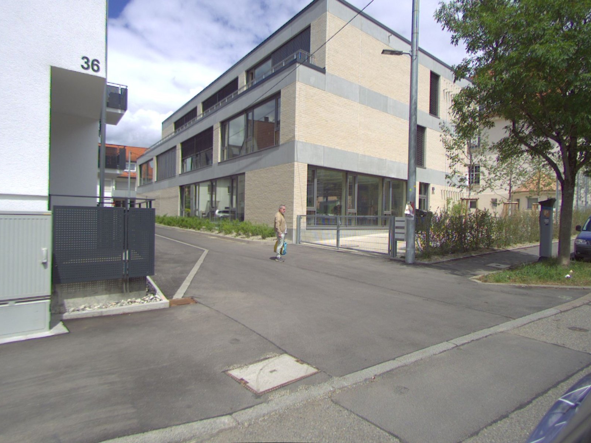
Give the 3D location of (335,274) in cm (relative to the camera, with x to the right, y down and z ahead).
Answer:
(96, 122, 898)

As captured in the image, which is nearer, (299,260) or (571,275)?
(571,275)

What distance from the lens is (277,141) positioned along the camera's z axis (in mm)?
18513

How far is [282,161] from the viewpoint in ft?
57.2

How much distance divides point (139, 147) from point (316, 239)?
5146cm

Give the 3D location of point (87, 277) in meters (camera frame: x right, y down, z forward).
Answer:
(-2.91, 0.75, 4.99)

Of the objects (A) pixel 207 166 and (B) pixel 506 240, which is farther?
(A) pixel 207 166

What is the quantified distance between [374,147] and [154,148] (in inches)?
1028

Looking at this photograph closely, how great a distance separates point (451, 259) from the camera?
456 inches

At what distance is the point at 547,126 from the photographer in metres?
10.3

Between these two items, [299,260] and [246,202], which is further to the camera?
[246,202]

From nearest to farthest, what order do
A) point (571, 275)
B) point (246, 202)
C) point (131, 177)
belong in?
point (571, 275), point (246, 202), point (131, 177)

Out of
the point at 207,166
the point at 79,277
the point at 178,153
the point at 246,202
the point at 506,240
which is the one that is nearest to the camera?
the point at 79,277

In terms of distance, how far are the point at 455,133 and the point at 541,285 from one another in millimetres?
9191

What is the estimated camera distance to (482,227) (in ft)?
45.4

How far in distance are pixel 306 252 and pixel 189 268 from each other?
490cm

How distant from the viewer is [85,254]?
491cm

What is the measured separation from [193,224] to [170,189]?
10703 mm

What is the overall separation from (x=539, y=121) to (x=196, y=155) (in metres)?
22.5

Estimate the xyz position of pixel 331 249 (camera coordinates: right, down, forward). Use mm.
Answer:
(1355, 1024, 14274)

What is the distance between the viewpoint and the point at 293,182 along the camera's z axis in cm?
1669

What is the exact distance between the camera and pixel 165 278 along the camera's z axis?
25.5ft

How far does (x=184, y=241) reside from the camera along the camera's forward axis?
55.5 ft
